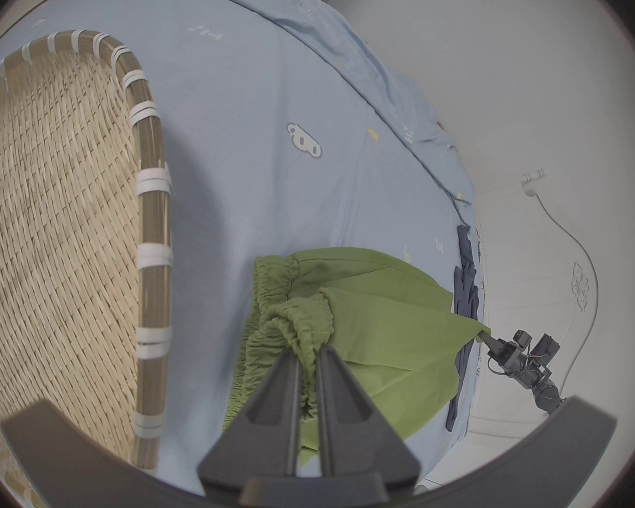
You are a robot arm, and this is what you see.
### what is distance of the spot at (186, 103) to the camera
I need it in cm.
Approximately 12.2 centimetres.

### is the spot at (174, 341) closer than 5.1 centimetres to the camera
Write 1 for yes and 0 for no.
0

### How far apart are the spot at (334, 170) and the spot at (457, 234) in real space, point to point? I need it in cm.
Approximately 63.3 centimetres.

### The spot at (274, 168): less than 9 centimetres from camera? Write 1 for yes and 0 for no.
0

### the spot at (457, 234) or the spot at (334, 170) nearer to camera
The spot at (334, 170).

